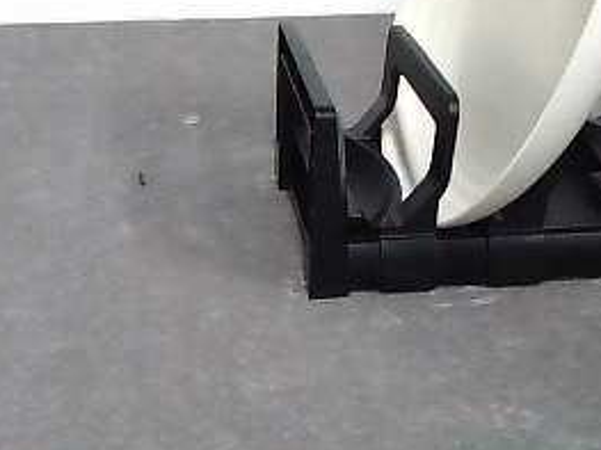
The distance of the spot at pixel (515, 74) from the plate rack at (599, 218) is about 7.7 cm.
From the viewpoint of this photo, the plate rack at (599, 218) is 47.4 cm away.
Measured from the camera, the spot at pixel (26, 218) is 47.7 cm away.
